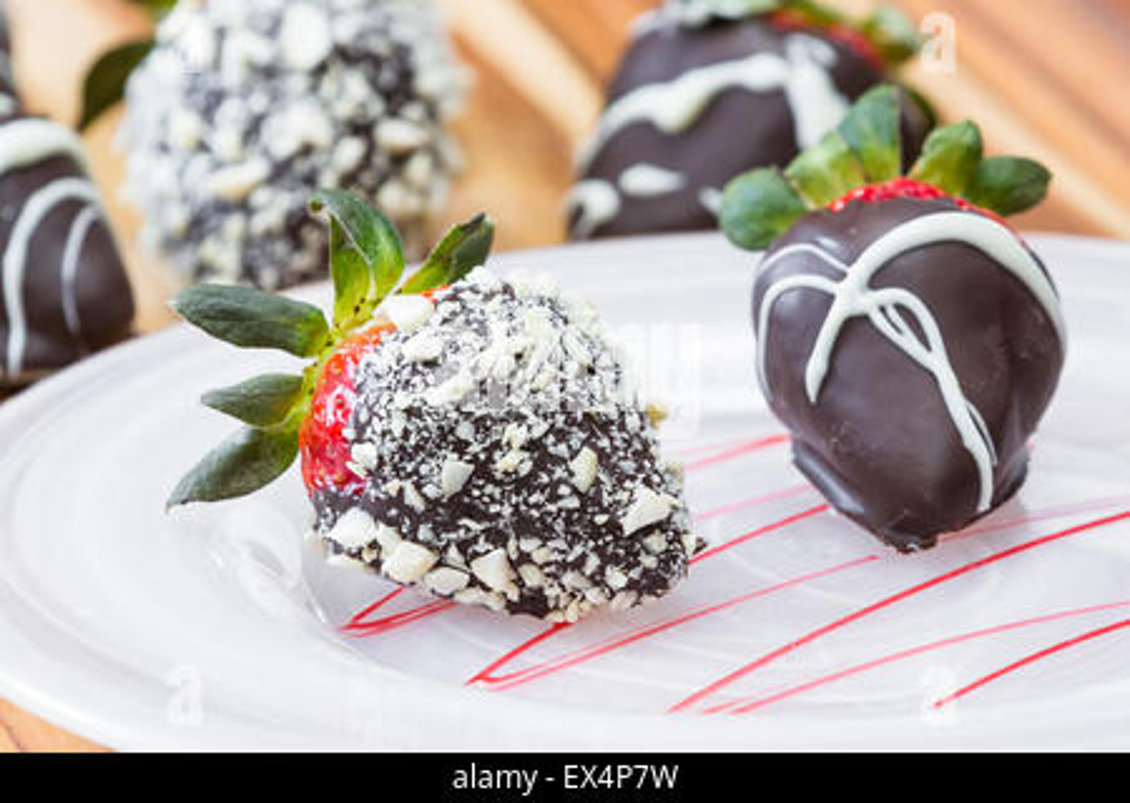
The depth of the green strawberry leaf @ [254, 319] is 29 cm.
Pixel [473, 365] lies at a distance from the strawberry with white chocolate drizzle @ [900, 319] of about 5 cm.
The straight-line distance between pixel [920, 447] and pixel [470, 259] is 5 cm.
The strawberry with white chocolate drizzle @ [900, 319] has a depth from the camera of 30 cm.
